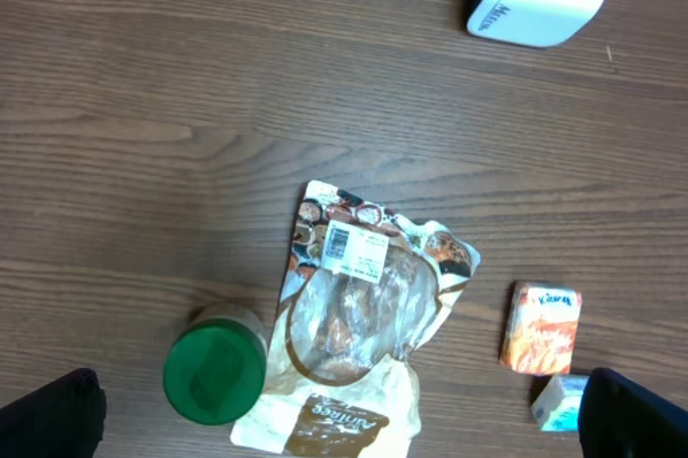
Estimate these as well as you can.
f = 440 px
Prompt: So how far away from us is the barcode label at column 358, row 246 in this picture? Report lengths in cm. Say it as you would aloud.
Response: Thirty-four centimetres

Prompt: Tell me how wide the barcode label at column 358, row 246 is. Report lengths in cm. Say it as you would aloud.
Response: Five centimetres

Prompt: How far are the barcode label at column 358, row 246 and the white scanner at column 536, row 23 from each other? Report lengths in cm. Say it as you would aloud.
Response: Twenty-three centimetres

